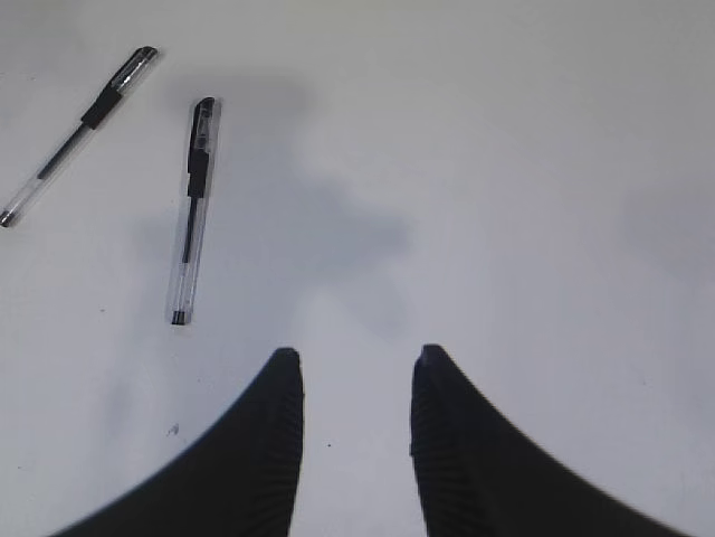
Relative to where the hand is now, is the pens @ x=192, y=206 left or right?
Left.
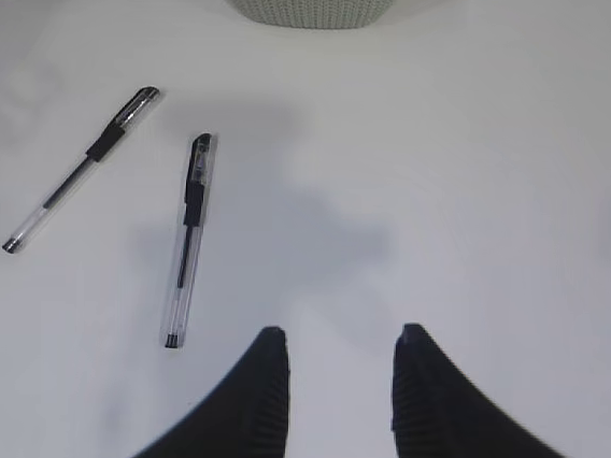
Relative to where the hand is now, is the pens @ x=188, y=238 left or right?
Left.
